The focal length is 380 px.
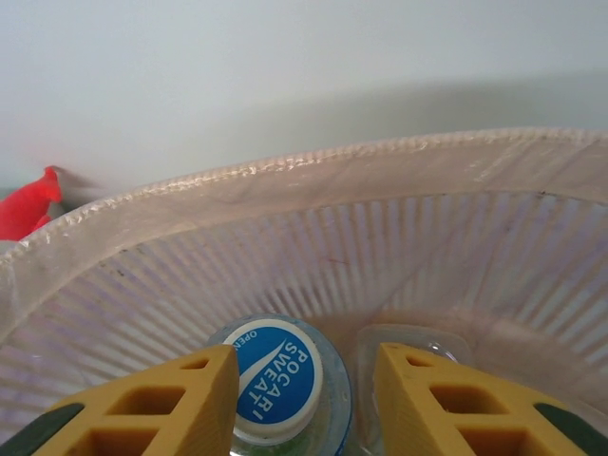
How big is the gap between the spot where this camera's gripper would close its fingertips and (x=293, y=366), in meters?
0.006

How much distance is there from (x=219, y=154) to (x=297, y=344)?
31.0cm

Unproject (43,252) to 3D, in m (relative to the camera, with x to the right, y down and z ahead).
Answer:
(-0.081, 0.008, 0.115)

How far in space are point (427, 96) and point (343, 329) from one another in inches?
7.12

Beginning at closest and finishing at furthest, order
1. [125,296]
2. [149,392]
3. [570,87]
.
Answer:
1. [149,392]
2. [125,296]
3. [570,87]

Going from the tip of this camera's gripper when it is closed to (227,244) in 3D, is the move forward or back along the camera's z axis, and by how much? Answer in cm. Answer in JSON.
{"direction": "forward", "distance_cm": 4.3}

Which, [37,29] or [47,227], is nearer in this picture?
[47,227]

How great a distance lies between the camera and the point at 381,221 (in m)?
0.13

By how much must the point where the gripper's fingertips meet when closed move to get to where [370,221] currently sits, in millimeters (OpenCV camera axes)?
(22, -36, 37)

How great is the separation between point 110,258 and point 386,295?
0.11 m

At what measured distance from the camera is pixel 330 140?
0.33 metres

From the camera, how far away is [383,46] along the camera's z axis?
0.24m

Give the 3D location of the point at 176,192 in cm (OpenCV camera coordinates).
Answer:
(-4.0, -1.1, 11.7)

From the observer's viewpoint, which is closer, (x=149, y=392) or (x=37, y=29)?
(x=149, y=392)

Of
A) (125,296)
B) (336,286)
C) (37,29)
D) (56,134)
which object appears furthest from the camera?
(56,134)

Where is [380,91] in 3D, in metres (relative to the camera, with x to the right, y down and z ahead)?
(0.056, -0.100, 0.275)

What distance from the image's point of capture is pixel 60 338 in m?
0.13

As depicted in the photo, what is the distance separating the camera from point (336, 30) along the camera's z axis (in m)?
0.24

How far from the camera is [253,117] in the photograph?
325 millimetres

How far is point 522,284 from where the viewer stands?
0.15m

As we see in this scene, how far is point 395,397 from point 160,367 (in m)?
0.05

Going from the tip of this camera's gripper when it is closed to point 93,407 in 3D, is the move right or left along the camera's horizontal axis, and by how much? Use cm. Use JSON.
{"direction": "left", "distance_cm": 3.7}

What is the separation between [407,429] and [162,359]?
0.13 metres

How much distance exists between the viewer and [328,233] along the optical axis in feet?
0.44

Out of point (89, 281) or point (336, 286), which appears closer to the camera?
point (89, 281)

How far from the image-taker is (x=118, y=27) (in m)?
0.28

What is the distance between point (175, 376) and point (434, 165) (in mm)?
89
